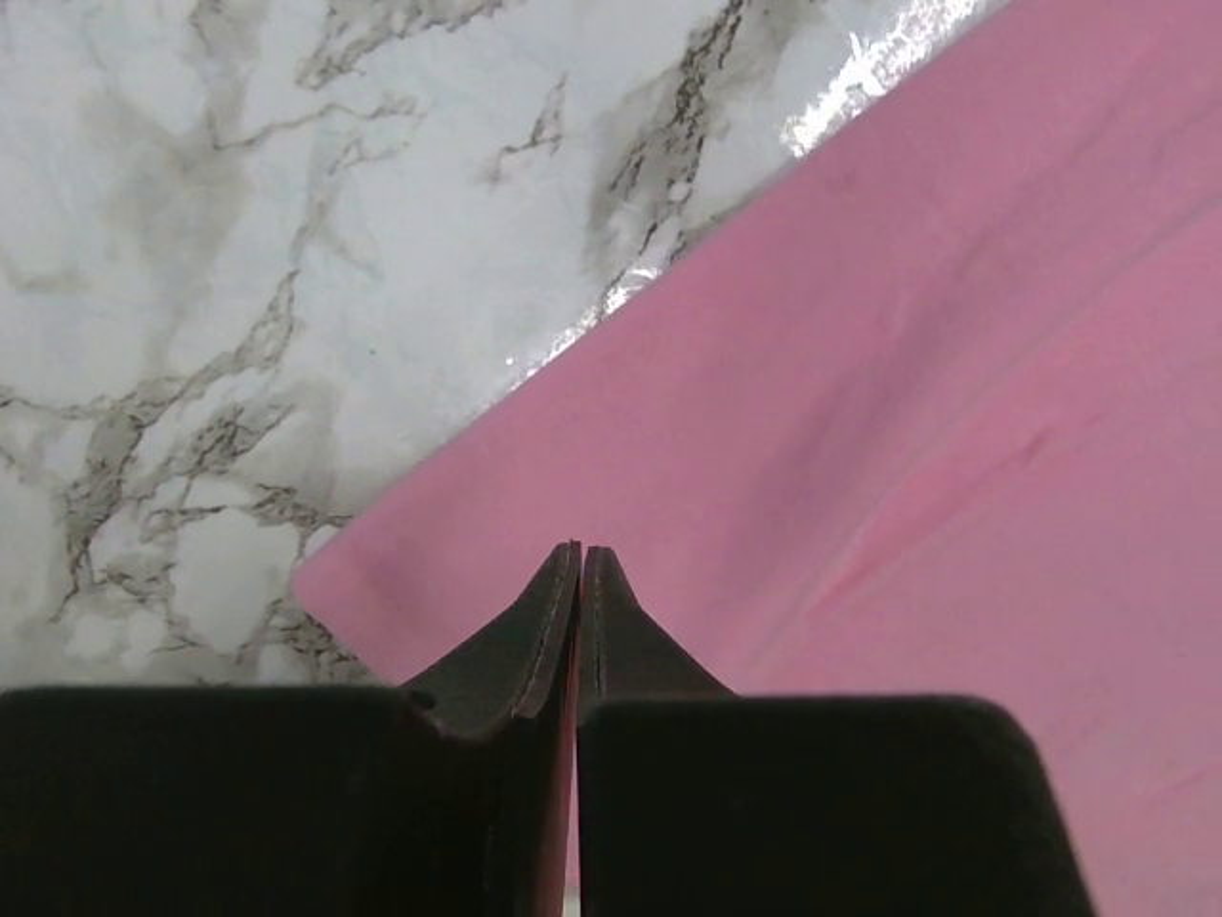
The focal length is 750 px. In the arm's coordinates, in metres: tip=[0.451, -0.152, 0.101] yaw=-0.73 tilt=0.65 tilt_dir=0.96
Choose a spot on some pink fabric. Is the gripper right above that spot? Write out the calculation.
Pink fabric: pixel (898, 447)
Where the gripper would land: (619, 468)
Offset right in the image ≈ 0.082 m
Offset up in the image ≈ 0.007 m
Image right, in the arm's axes = (cos(yaw), sin(yaw)) = (cos(-0.73), sin(-0.73)) = (0.745, -0.667)
Image up, in the arm's axes = (-sin(yaw), cos(yaw)) = (0.667, 0.745)
Move = offset right × image right + offset up × image up = 0.082 × (0.745, -0.667) + 0.007 × (0.667, 0.745) = (0.066, -0.049) m
Target = tip + move = (0.451, -0.152) + (0.066, -0.049) = (0.517, -0.201) m
Distance to move = √(0.066² + (-0.049)²) = 0.082 m
Lined up (within 0.02 m)? 0.082 ≥ 0.02, so no
